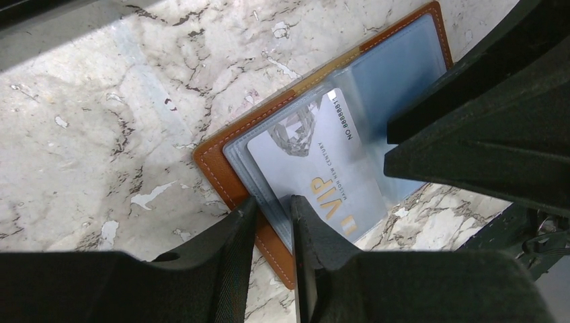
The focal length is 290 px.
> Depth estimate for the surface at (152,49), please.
11.7cm
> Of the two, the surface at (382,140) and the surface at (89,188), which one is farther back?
the surface at (382,140)
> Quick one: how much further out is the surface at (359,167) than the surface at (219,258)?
9.1cm
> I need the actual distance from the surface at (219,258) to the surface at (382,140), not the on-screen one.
12.4cm
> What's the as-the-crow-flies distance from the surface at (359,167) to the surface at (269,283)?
8.7cm
